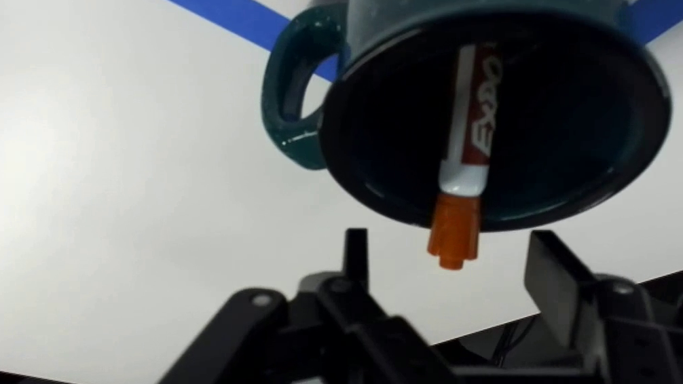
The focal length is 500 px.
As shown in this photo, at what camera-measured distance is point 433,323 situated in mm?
590

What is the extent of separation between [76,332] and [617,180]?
32.72 inches

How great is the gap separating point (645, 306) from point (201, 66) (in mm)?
233

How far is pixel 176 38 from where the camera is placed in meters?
0.254

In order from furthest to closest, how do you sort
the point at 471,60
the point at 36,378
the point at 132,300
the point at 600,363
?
1. the point at 36,378
2. the point at 132,300
3. the point at 471,60
4. the point at 600,363

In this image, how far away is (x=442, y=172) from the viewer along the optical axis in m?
0.179

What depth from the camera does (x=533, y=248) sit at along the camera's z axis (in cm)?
16.0

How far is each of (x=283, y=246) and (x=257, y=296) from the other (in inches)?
13.49

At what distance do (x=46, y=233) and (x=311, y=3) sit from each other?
1.243ft

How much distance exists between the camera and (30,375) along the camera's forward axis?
3.829 feet

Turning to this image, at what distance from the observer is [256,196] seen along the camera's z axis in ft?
1.250

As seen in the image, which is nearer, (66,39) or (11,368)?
(66,39)

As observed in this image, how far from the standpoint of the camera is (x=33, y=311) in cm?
70.6

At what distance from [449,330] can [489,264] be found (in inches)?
7.89

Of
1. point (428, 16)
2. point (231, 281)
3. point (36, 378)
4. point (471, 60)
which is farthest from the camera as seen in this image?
point (36, 378)

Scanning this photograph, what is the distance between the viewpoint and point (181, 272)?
53.1 centimetres

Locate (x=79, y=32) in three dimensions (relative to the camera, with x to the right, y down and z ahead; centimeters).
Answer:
(-13.2, -8.0, 25.6)

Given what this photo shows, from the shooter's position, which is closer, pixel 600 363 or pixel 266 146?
pixel 600 363

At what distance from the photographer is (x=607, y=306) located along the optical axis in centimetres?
11.2

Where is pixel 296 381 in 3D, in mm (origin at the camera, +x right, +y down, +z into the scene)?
(-11, 46, 119)

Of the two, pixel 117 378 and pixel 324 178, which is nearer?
pixel 324 178

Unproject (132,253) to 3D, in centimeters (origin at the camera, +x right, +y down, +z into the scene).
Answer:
(-20.7, 6.1, 49.9)
